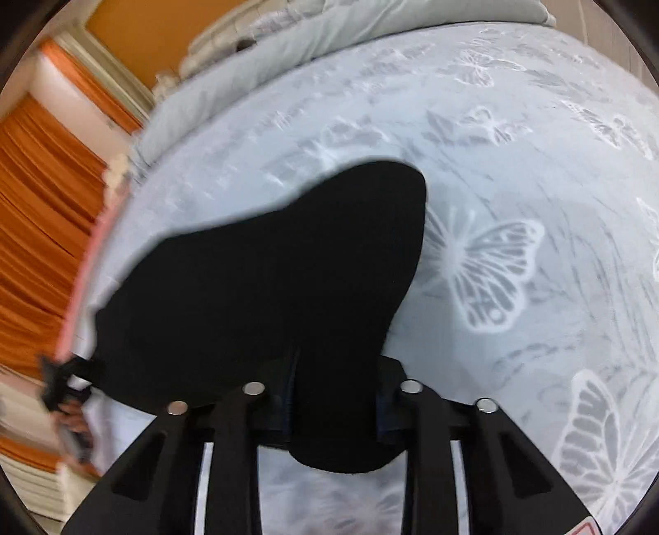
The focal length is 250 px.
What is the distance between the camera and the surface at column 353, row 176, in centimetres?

19.9 cm

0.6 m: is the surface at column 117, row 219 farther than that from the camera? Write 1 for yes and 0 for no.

1

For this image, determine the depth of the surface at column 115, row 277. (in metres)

0.467 m

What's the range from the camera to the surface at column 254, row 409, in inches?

2.8 in

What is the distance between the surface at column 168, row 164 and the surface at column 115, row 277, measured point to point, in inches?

18.4 in

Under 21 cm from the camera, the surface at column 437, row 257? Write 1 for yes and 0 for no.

1

